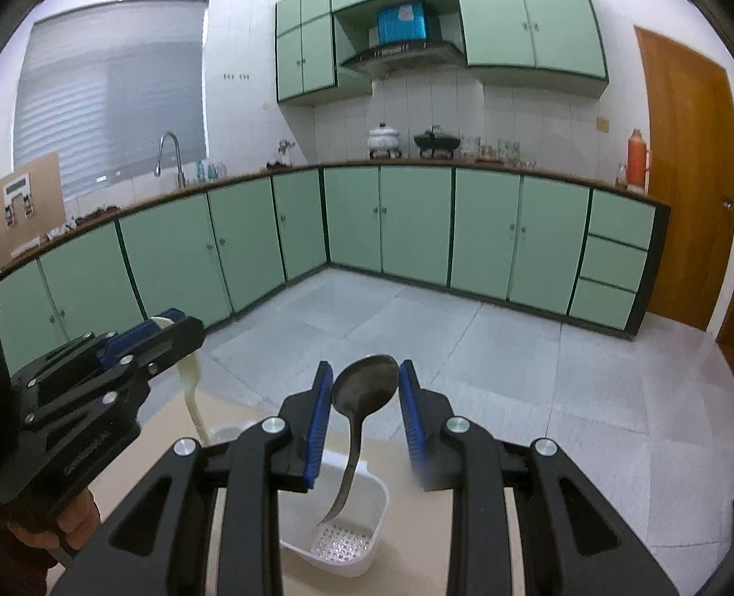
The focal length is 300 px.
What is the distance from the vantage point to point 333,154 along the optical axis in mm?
2407

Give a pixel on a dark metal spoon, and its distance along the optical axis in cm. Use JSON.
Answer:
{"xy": [365, 393], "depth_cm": 11.7}

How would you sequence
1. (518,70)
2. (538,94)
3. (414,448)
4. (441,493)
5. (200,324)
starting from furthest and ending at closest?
(538,94)
(518,70)
(441,493)
(200,324)
(414,448)

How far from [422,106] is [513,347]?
68.63 inches

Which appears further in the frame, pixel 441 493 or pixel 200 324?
pixel 441 493

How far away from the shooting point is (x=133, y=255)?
102.8cm

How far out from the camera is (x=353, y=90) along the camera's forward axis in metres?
1.840

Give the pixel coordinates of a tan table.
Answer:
[413,551]

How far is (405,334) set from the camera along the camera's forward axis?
142.2cm

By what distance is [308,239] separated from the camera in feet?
6.502

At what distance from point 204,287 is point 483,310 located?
1521 mm

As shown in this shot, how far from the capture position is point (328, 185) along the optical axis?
1.930 m

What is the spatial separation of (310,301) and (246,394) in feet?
2.596

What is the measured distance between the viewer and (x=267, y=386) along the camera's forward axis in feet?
3.680

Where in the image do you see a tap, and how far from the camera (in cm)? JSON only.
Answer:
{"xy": [180, 172], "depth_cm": 143.1}

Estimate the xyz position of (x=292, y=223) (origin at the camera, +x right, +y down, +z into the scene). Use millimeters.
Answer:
(-480, -481, 1821)

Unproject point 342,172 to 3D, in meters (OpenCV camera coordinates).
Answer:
(-0.161, -0.825, 1.816)

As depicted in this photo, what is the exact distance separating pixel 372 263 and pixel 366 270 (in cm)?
8.4

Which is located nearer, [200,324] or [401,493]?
[200,324]

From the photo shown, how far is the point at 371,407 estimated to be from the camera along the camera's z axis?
0.117 metres
